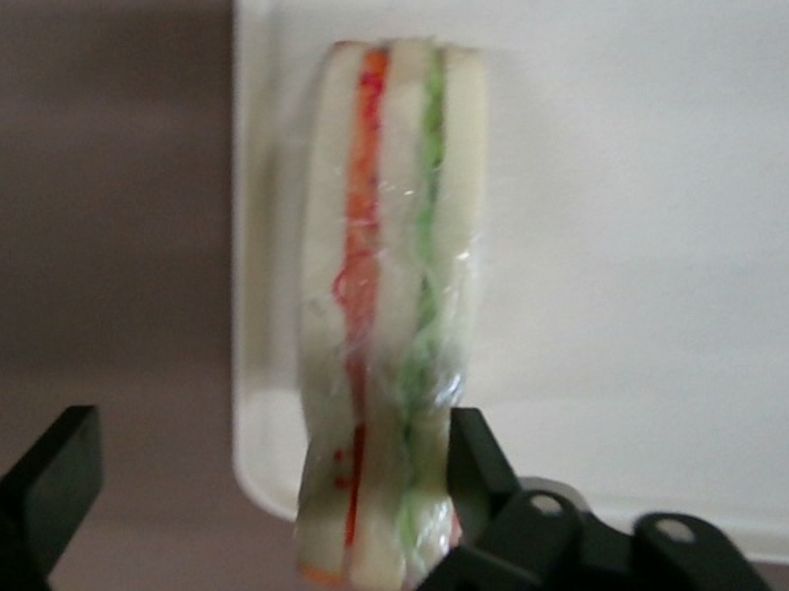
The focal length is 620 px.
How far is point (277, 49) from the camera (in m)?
0.20
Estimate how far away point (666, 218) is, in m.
0.23
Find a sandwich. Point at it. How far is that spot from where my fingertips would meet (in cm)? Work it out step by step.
Where the fingertips would meet: pixel (279, 416), depth ≈ 16.3 cm
Sandwich: pixel (392, 291), depth ≈ 14.9 cm
Forward = object depth - fingertip depth = 14.9 - 16.3 = -1.4 cm
Right of the fingertips ≈ 2.9 cm
Down from the fingertips ≈ -3.5 cm
Total distance = sqrt(forward^2 + right^2 + down^2) = sqrt((-1.4)^2 + 2.9^2 + (-3.5)^2) = 4.8 cm
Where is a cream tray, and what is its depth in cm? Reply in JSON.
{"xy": [637, 149], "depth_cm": 21.5}
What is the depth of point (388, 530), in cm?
15.0
